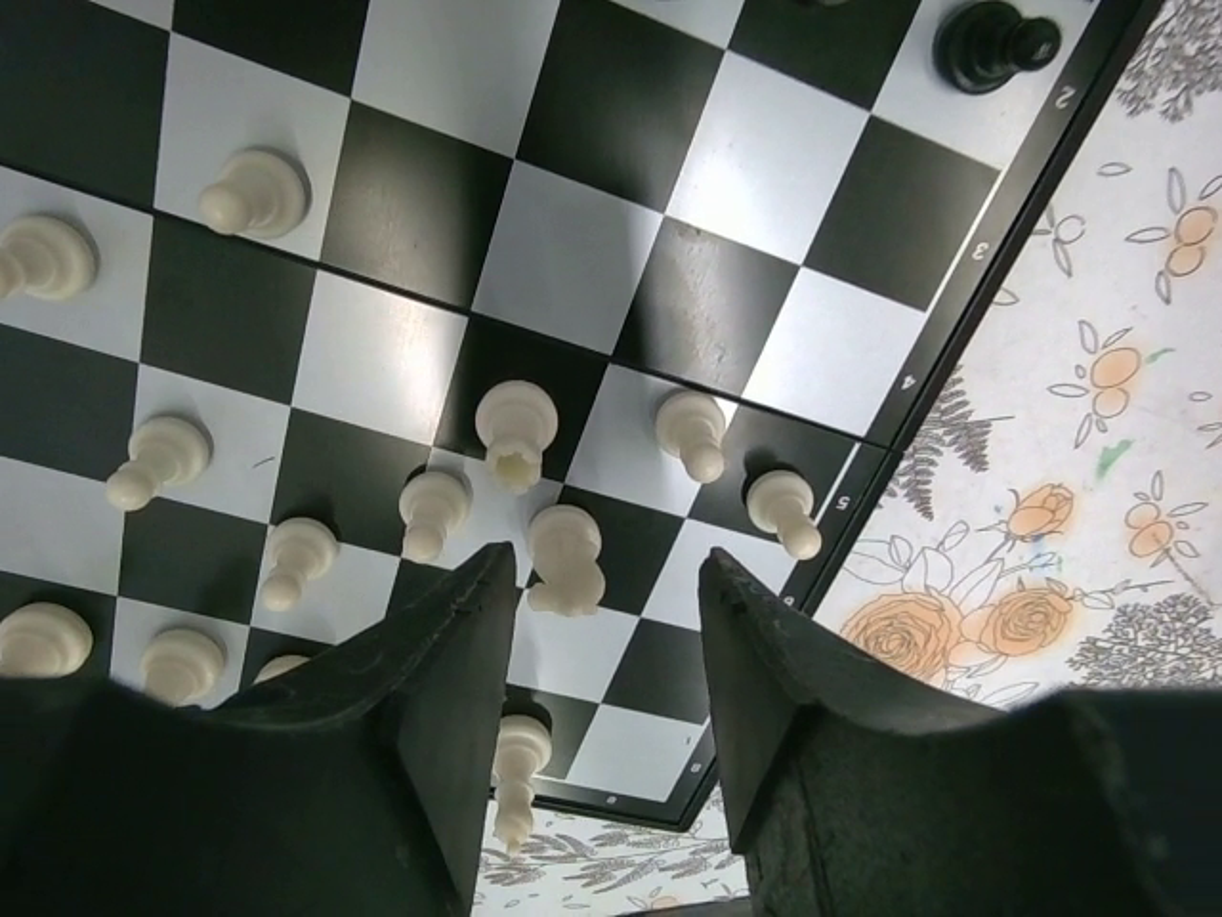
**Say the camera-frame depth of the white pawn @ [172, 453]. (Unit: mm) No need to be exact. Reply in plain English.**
It's about 157 mm away.

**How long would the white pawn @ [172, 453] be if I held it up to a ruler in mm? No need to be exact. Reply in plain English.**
About 22 mm, I think.

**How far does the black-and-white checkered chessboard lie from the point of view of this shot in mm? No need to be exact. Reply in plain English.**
It's about 148 mm away.

